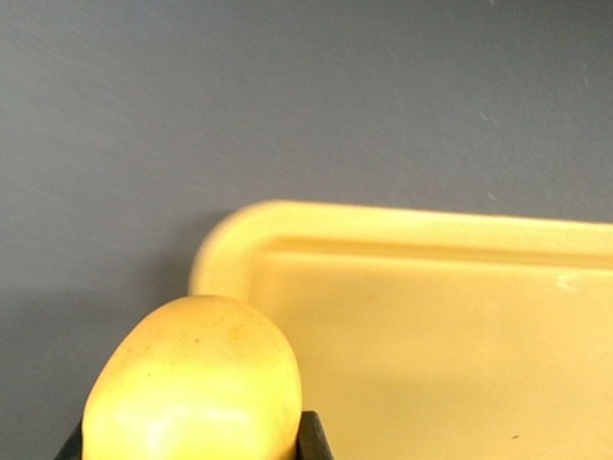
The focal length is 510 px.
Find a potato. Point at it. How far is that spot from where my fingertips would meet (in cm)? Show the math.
Where the fingertips would meet: at (201, 459), depth: about 16.4 cm
Potato: at (195, 402), depth: about 12.5 cm
Ahead = object depth - fingertip depth = 12.5 - 16.4 = -3.9 cm
Right of the fingertips: about 0.1 cm
Down from the fingertips: about -2.9 cm
Total distance = sqrt(ahead^2 + right^2 + down^2) = sqrt((-3.9)^2 + 0.1^2 + (-2.9)^2) = 4.9 cm
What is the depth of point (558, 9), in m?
0.24
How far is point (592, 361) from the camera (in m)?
0.26
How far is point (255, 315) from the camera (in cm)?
15.6
